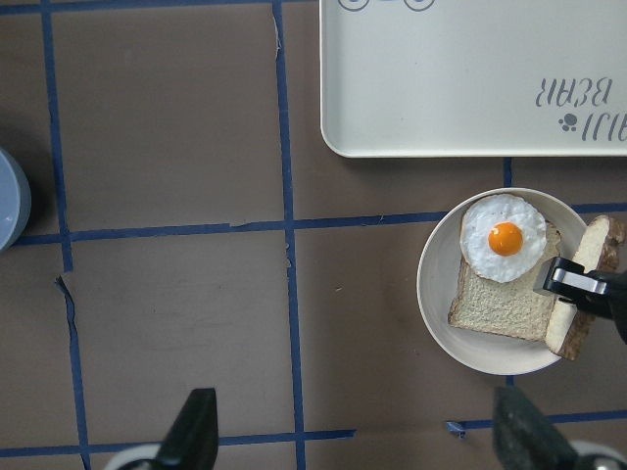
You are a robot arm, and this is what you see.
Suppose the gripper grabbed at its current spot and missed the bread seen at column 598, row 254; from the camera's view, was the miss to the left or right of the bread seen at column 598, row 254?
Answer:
left
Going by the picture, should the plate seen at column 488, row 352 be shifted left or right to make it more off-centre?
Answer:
right
